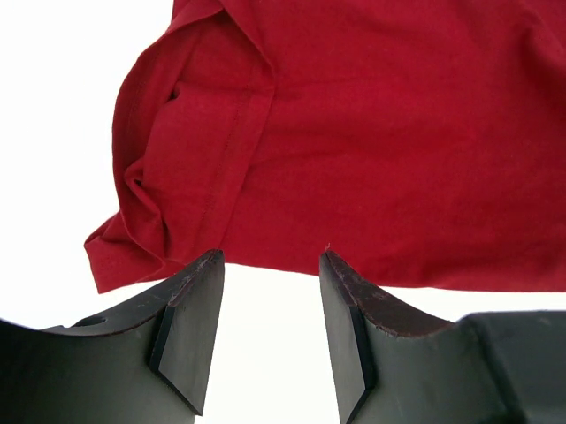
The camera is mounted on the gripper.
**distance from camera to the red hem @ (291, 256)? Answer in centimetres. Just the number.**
29.5

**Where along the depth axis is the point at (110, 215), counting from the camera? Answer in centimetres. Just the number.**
28.6

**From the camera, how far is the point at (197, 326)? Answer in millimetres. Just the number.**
104

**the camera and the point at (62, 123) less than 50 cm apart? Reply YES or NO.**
YES

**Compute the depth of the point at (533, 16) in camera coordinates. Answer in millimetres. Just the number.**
265

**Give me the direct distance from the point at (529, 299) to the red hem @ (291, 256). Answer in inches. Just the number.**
10.2

